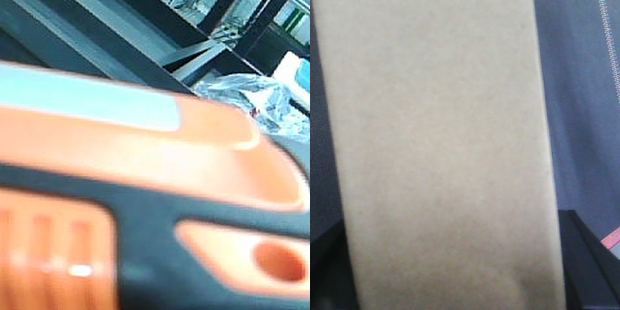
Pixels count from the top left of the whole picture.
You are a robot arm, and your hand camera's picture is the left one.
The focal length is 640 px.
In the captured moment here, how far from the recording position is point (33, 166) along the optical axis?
76mm

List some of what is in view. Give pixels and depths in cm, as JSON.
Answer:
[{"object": "scanner gun", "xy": [70, 277], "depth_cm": 6.1}]

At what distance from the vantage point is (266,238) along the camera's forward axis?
74 mm

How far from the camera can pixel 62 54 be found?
79.1 cm

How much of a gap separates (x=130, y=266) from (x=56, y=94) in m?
0.035

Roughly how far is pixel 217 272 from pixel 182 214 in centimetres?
1.2

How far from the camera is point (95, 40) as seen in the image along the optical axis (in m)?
1.035

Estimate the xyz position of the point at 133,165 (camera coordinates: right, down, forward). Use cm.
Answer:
(-0.3, 0.1, 8.0)

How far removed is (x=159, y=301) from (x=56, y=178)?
0.073 ft

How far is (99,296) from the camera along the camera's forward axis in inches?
2.40

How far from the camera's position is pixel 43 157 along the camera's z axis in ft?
0.253

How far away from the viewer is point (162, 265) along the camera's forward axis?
6.4 centimetres

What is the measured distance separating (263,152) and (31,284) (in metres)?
0.040

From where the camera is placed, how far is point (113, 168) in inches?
3.08

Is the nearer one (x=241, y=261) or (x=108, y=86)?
(x=241, y=261)

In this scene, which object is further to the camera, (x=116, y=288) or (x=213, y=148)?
(x=213, y=148)

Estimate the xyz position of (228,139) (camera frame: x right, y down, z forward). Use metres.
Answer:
(0.010, -0.002, 0.088)

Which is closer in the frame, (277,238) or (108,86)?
(277,238)
